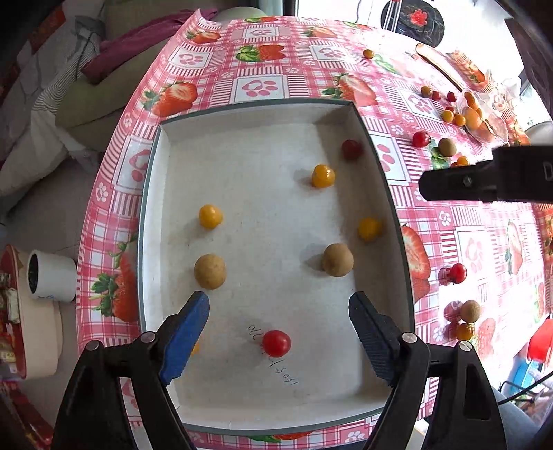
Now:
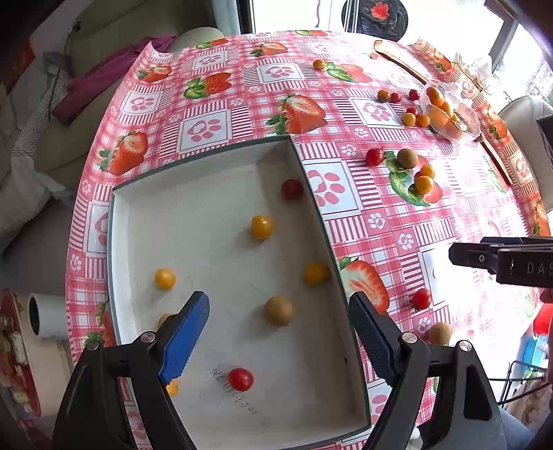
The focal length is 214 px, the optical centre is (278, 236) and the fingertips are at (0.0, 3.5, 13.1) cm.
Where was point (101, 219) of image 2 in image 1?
[138, 155]
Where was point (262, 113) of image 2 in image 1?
[317, 83]
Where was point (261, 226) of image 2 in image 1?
[323, 174]
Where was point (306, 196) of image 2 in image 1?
[368, 156]
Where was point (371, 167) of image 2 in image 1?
[416, 148]
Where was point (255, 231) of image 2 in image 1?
[317, 179]
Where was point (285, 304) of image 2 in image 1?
[346, 253]
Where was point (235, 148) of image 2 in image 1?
[298, 103]
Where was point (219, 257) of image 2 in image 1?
[273, 201]
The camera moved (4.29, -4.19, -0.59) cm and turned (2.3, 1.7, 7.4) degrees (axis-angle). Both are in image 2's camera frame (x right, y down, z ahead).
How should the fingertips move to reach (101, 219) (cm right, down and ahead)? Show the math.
Match in image 1: (138, 155)
Lens distortion: too large to triangulate
Estimated depth: about 19.6 cm
Right of the camera: about -21.8 cm
Down from the camera: about -2.1 cm
Offset = (right, down, depth) - fingertips = (-21.8, -2.1, 19.6) - (0.0, 3.5, 13.1) = (-21.8, -5.6, 6.5) cm
Is that point where the fingertips would close? no
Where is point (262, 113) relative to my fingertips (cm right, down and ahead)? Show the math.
Match in image 1: (317, 83)
Lens distortion: too large to triangulate
Estimated depth: about 25.6 cm
Right of the camera: about -2.2 cm
Down from the camera: about -16.7 cm
Offset = (right, down, depth) - fingertips = (-2.2, -16.7, 25.6) - (0.0, 3.5, 13.1) = (-2.2, -20.2, 12.5) cm
Is that point where the fingertips would close? no
